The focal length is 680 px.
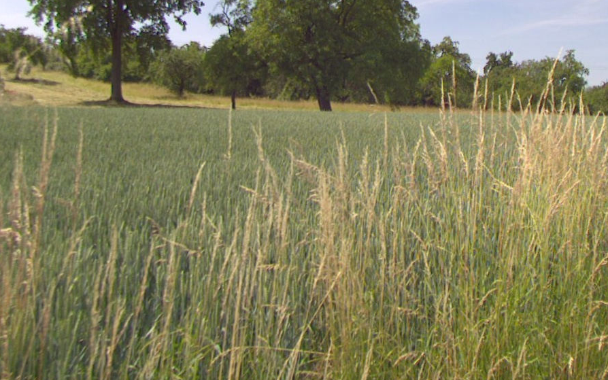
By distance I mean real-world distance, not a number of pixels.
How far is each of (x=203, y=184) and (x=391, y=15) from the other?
4796 cm

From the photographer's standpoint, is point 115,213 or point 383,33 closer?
point 115,213

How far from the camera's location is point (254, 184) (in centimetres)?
516

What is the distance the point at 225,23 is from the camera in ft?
165

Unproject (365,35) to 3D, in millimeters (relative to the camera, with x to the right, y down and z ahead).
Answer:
(5059, -12240, 54517)

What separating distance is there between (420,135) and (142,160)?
579 cm

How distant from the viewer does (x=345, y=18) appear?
1947 inches

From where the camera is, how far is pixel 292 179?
18.9 feet

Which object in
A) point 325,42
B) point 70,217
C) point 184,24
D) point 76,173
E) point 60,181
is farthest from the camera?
point 184,24

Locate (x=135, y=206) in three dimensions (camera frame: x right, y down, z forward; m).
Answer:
(-1.06, 0.09, 4.37)

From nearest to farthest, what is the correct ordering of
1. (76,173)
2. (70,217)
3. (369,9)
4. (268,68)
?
1. (70,217)
2. (76,173)
3. (268,68)
4. (369,9)

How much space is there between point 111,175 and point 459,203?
293 cm

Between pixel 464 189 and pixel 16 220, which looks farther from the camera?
pixel 464 189

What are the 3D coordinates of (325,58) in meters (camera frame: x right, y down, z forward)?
(1.62, -9.41, 49.35)

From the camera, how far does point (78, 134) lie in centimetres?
964

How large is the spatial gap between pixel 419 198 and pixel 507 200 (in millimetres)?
598

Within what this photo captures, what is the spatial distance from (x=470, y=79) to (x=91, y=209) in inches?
2864

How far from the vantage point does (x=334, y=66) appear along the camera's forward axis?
47.3 metres

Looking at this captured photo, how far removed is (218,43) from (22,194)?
4276cm

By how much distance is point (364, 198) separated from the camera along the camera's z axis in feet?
15.3

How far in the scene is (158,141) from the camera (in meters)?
9.02

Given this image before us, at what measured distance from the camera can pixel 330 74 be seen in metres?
47.1

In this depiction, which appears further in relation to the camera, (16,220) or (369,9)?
(369,9)
